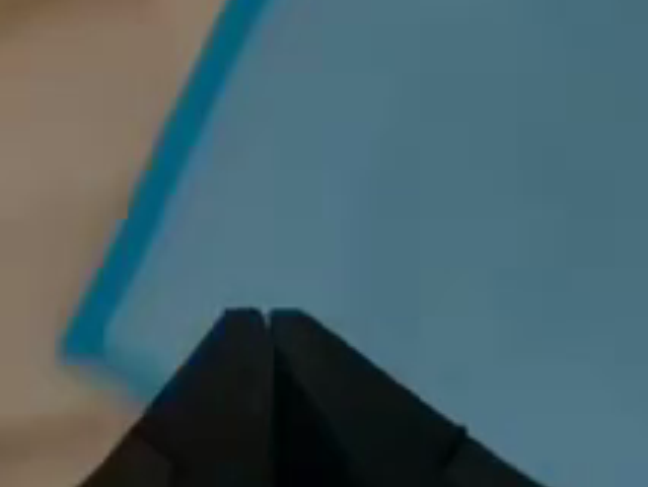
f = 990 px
Q1. Work out how far the spot at (244, 141) is from the camera's viewpoint. [inches] No need to be exact. Return JSON.
A1. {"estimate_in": 6}

Q2. Please report the distance between the lens and the spot at (168, 448). [inches] No need to be exact. Return JSON.
A2. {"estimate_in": 3}

Q3. How far is the spot at (448, 406) away from the spot at (244, 141) in inches? No need to be exact. Return JSON.
A3. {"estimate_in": 2}

Q4. How far is the spot at (448, 406) from where the picture was taken in inches? No need to be exact. Return JSON.
A4. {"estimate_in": 7}

